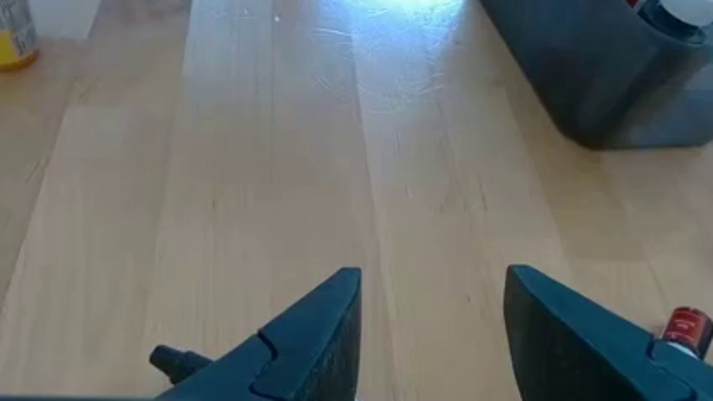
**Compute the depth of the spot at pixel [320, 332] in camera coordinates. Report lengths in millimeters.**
It's roughly 75mm from the lens.

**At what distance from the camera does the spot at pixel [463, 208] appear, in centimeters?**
Somewhere near 26.9cm.

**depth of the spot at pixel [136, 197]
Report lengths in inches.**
About 9.1in from the camera.

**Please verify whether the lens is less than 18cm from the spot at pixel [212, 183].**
No.

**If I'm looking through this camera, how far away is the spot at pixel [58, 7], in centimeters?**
Around 29.1cm.

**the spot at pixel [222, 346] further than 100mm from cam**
Yes.

